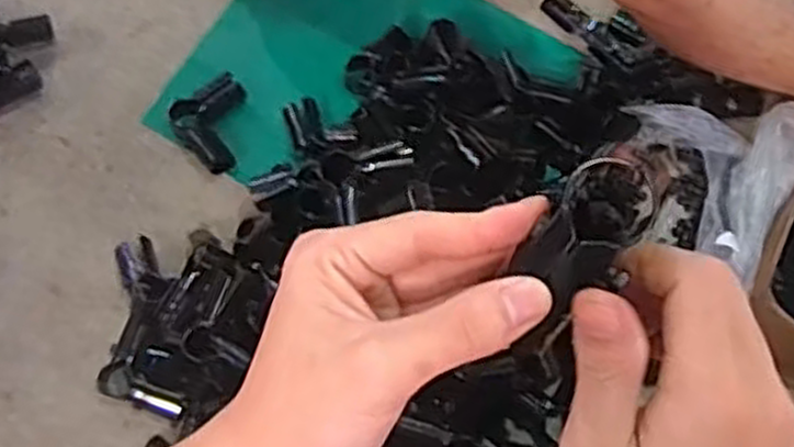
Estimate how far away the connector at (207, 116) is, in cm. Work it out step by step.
Edge pixels: (221, 73), (221, 174)
Physical size ≈ 10.1 cm
Size in pixels = 174 − 73 = 101 px
Focal length ≈ 880 px
Distance from the camera = focal length × physical size ÷ size in pixels = 880 × 10.1 ÷ 101 = 88.0 cm
